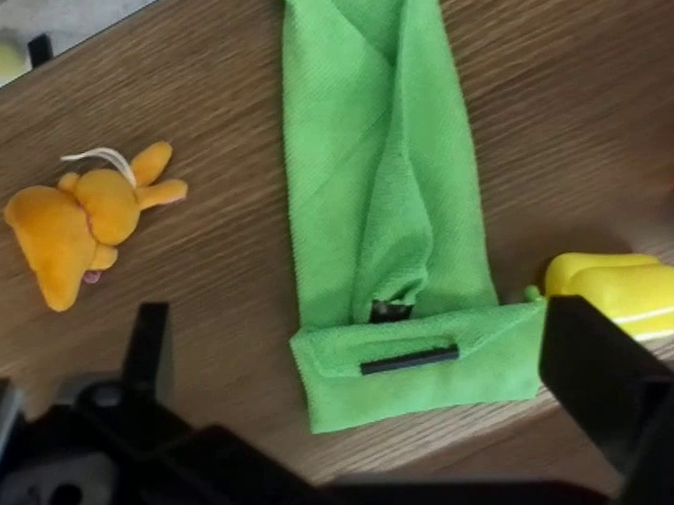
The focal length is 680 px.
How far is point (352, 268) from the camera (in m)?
0.349
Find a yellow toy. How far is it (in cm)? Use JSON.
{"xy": [72, 221], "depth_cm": 32.7}
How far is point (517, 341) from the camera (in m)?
0.351
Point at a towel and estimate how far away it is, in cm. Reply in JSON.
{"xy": [383, 193], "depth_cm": 33.0}
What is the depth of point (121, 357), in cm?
37.7
